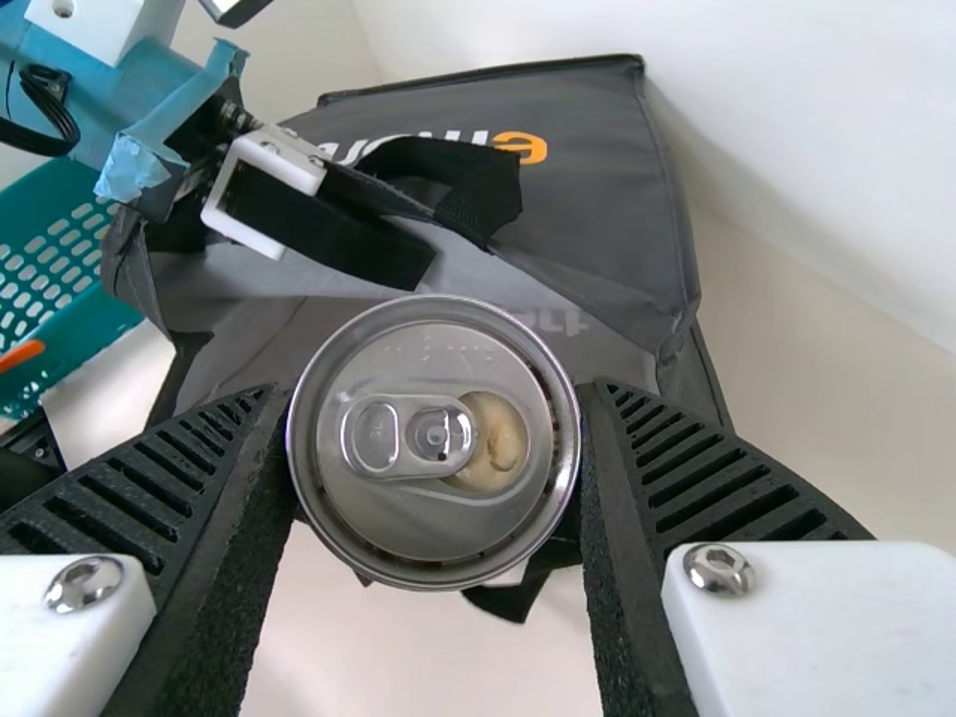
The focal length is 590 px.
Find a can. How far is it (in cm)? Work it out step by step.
Position in the image: (433, 432)
Opposite edges: (433, 296), (433, 589)
Span in the image = 589 - 296 = 293 px
Real span ≈ 5.2 cm
Distance = focal length × real span / span in the image = 590 × 5.2 / 293 = 10.5 cm
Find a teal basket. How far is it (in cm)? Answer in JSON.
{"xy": [70, 217], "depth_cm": 70.9}
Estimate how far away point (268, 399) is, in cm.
11.0
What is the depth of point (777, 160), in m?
0.440
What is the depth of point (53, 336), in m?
0.552
